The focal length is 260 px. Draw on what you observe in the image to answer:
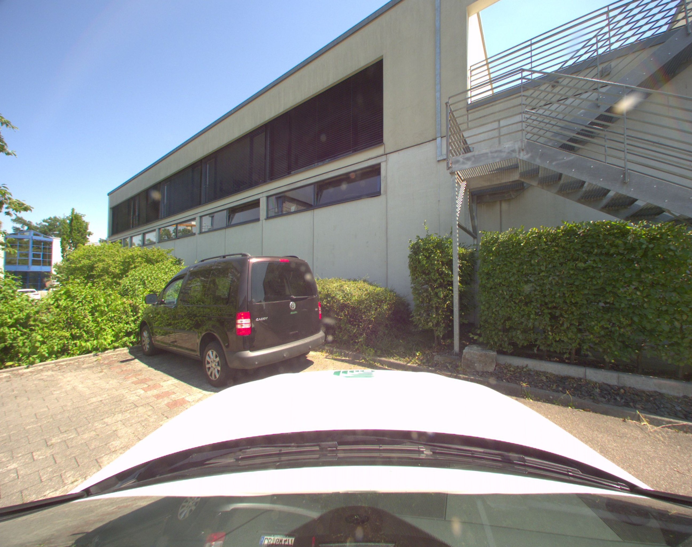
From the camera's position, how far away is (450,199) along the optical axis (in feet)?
14.4

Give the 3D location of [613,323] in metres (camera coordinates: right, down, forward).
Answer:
(3.23, 0.63, 3.18)

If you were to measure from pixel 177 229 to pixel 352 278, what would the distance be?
530 inches

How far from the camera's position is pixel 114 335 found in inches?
217

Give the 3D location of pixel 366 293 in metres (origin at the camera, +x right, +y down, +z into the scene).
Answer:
(0.31, 0.43, 5.26)

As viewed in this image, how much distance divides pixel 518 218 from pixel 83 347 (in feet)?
30.8

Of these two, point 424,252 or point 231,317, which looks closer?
point 231,317

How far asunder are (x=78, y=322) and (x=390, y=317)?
6.35m

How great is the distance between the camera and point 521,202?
5.67 meters

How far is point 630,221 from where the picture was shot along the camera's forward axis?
3.83 m

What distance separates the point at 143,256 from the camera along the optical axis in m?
11.7

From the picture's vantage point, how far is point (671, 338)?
2931 mm

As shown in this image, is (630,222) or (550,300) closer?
(550,300)

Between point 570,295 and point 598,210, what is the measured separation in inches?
68.3

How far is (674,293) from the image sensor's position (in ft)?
9.49

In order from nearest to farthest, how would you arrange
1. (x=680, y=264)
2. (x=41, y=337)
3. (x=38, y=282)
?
(x=680, y=264), (x=41, y=337), (x=38, y=282)

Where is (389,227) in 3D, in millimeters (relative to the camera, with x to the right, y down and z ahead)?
(1123, -1278, 7480)

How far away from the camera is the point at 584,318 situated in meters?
3.30

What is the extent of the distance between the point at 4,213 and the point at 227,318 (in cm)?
807

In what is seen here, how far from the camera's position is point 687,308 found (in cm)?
285

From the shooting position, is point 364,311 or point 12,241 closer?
point 364,311

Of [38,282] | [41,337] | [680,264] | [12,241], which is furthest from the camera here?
[38,282]

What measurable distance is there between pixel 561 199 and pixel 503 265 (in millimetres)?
1758
